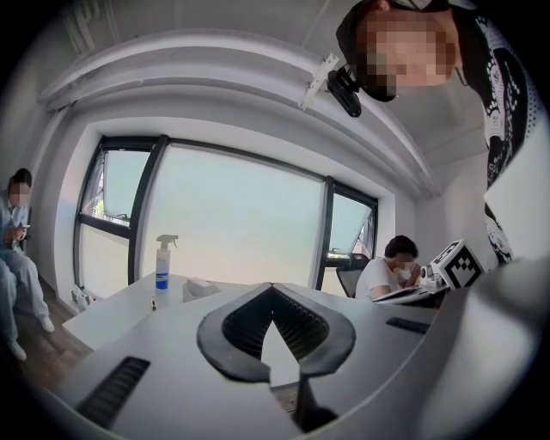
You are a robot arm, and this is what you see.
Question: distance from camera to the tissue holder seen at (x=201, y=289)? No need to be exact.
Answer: 39 cm from the camera.

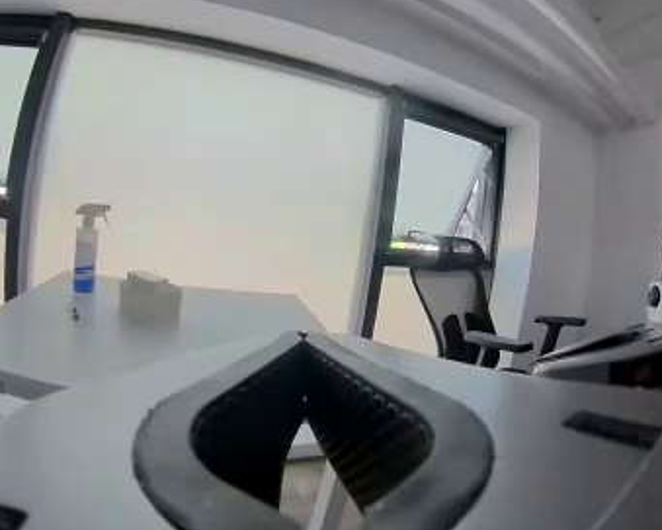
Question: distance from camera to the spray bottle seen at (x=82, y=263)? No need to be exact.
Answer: 60 cm from the camera.

